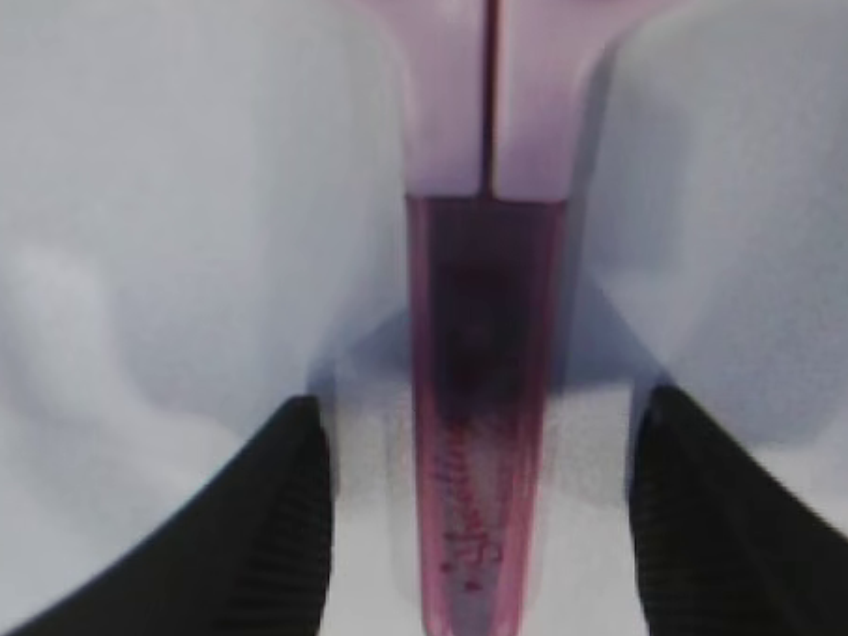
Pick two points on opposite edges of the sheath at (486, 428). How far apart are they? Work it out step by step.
Physical span ~ 1.6 cm
Opposite edges: (414, 428), (541, 428)
Span in the image = 541 - 414 = 127 px
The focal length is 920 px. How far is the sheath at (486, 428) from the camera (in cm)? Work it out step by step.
Distance = focal length * physical span / span in the image = 920 * 1.6 / 127 = 11.6 cm
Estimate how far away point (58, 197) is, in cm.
11.2
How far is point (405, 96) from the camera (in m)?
0.102
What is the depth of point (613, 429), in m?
0.119
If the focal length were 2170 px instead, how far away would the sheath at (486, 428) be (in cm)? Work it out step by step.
Distance = focal length * physical span / span in the image = 2170 * 1.6 / 127 = 27.3 cm
